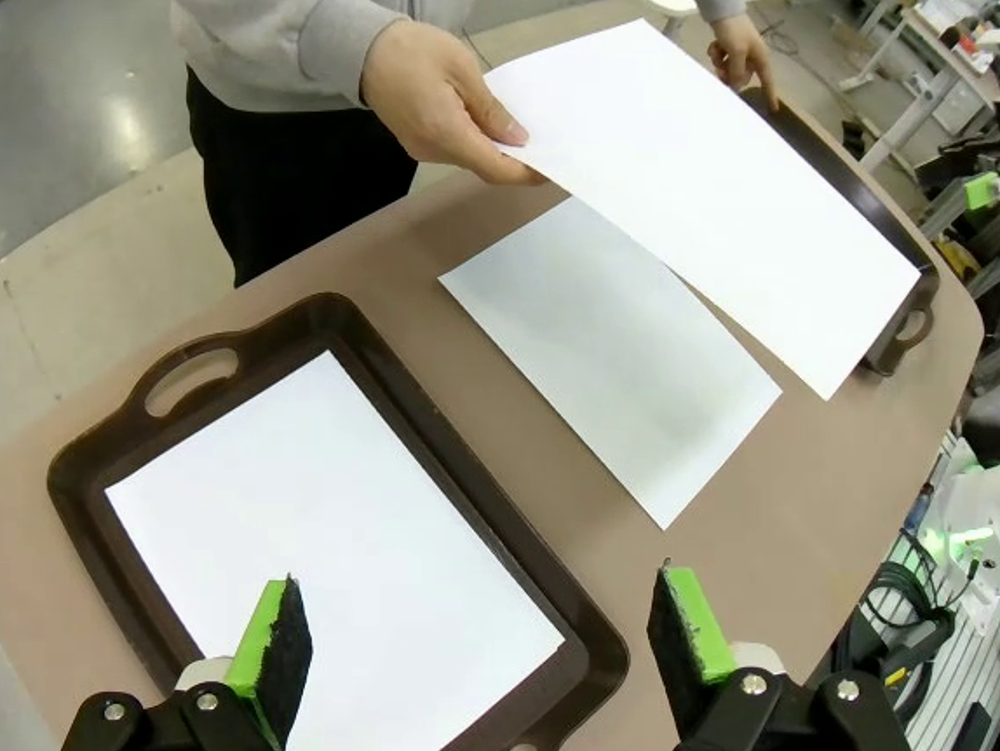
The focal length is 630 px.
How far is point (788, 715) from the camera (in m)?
0.088
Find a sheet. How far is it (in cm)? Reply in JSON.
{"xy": [635, 363], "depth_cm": 56.4}
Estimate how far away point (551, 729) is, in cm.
41.4
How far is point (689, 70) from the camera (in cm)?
44.7
